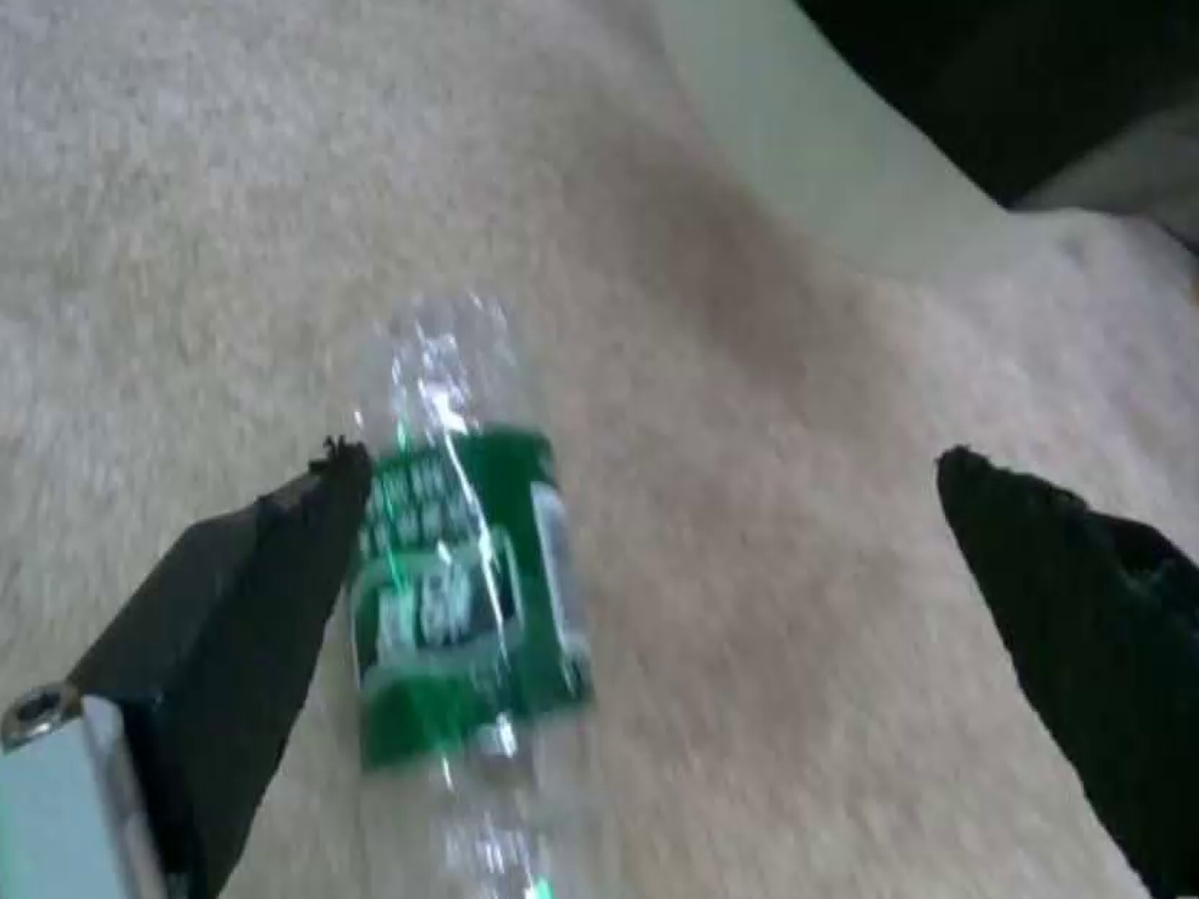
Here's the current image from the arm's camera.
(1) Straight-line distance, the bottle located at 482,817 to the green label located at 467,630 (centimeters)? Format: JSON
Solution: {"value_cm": 3.3}
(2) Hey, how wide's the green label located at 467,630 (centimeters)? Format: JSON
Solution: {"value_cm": 5.2}
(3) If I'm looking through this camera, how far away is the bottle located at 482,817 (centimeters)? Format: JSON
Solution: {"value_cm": 16.0}
